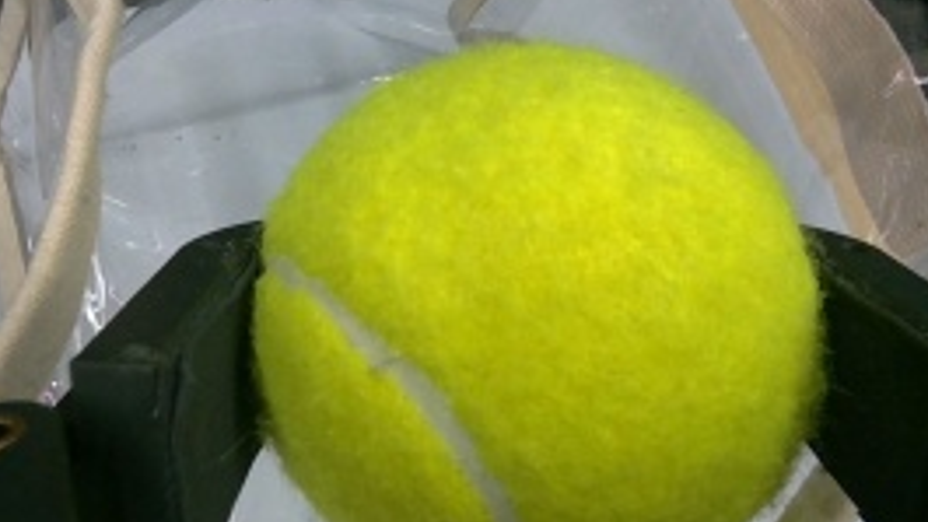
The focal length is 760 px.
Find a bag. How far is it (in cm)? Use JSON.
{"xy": [141, 141], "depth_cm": 31.6}
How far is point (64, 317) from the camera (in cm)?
7.6
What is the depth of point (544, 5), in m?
0.382
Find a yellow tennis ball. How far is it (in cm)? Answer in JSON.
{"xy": [537, 324], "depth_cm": 6.9}
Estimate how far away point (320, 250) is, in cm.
7.8
